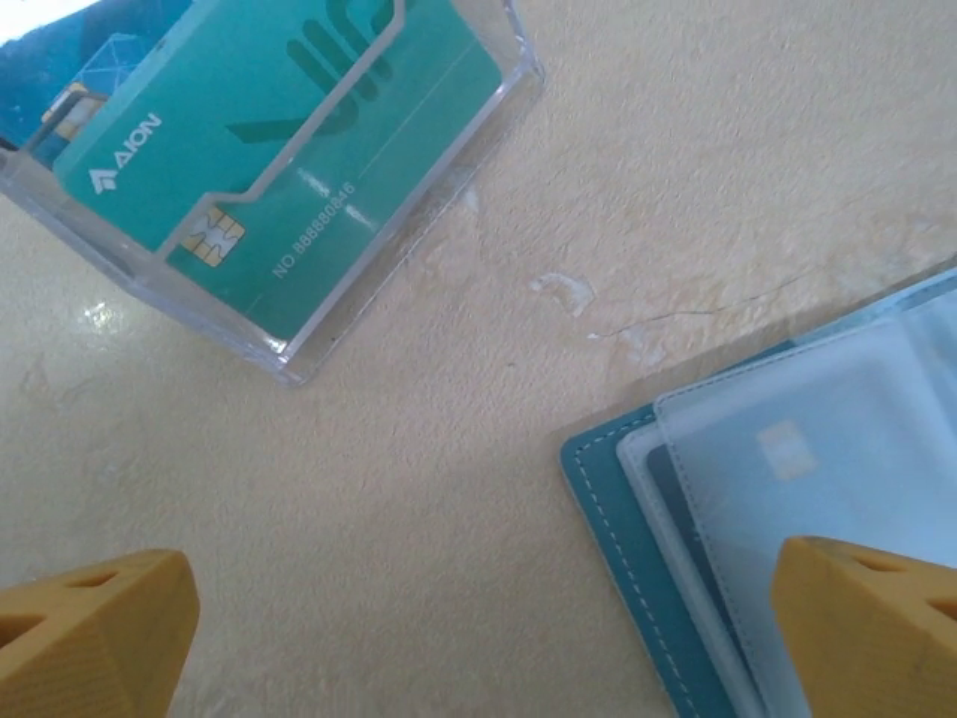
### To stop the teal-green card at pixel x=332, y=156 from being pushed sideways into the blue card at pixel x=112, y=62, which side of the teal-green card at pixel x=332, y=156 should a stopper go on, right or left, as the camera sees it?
left

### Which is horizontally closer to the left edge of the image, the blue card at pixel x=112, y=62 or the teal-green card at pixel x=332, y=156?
the blue card

